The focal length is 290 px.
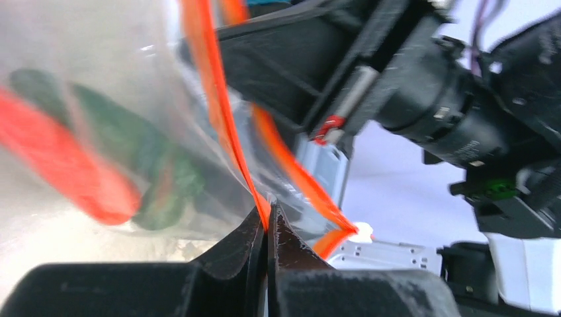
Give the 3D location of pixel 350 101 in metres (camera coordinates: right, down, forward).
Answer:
(0.035, -0.031, 0.149)

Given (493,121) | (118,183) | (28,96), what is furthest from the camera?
(118,183)

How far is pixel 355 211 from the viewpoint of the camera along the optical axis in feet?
2.848

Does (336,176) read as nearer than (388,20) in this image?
No

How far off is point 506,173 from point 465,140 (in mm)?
42

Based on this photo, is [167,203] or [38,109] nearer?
[38,109]

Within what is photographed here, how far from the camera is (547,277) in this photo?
0.897ft

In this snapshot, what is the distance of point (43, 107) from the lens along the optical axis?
287mm

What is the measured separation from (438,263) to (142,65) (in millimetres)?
503

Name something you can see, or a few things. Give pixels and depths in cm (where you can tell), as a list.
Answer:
- orange carrot [67, 173]: 30.3 cm
- dark green cucumber [135, 155]: 35.6 cm
- red-orange zipper [212, 86]

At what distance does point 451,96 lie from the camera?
16.1 centimetres

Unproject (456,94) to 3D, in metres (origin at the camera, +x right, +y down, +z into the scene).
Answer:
(0.099, -0.037, 0.163)

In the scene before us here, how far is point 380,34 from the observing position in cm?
13.8

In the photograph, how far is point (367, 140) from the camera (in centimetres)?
71.3

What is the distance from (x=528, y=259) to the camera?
0.894ft

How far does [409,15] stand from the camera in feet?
0.440

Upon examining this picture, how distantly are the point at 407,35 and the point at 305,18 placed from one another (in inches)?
1.96

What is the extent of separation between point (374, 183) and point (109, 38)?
0.665m
